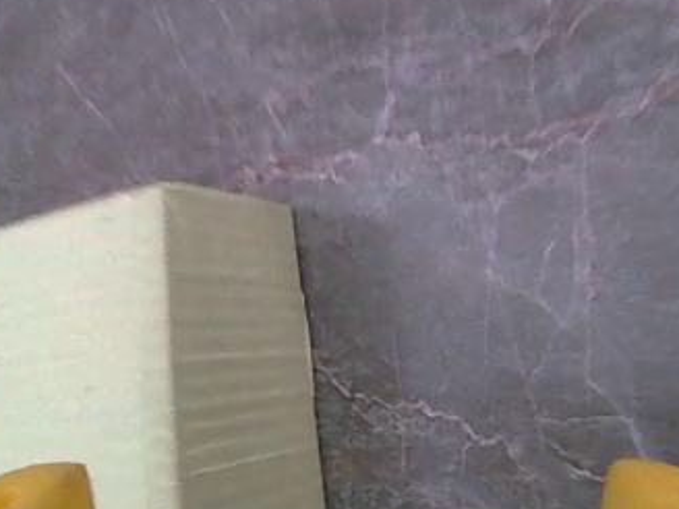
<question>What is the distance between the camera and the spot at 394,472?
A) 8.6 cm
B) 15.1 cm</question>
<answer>B</answer>
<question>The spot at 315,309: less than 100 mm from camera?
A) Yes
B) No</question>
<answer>B</answer>
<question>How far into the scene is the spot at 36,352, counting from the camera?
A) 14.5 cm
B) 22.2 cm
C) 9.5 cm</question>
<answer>A</answer>
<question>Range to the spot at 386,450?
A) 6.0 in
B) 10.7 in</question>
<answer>A</answer>
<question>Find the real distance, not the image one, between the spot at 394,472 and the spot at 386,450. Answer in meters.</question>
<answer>0.004 m</answer>
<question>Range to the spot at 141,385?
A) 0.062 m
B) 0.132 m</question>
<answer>B</answer>
